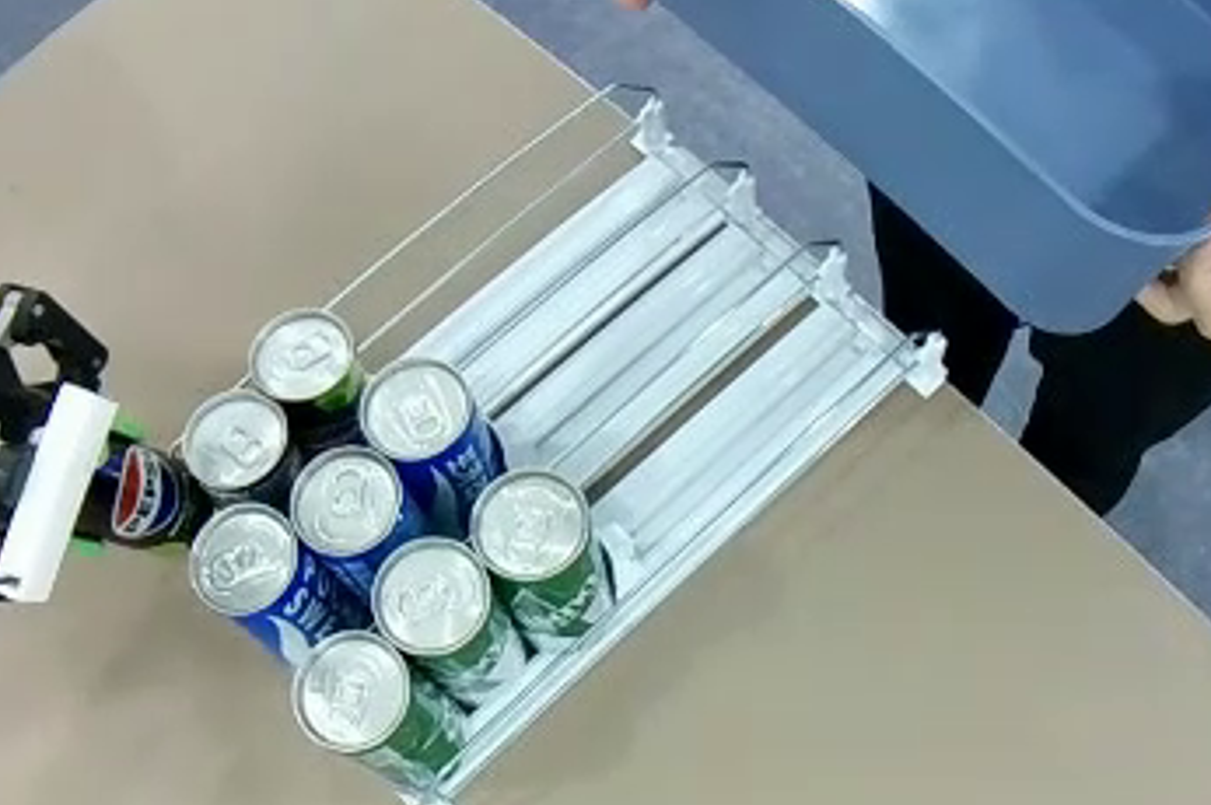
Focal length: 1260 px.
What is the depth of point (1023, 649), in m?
0.658
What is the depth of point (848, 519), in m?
0.681
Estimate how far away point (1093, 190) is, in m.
0.481
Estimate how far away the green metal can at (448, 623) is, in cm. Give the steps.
Actual size ≈ 4.5 cm
Opposite edges: (414, 658), (488, 583)
Size in pixels = √((488 - 414)² + (658 - 583)²) = 105 px
Distance = focal length × actual size / size in pixels = 1260 × 4.5 / 105 = 54.0 cm
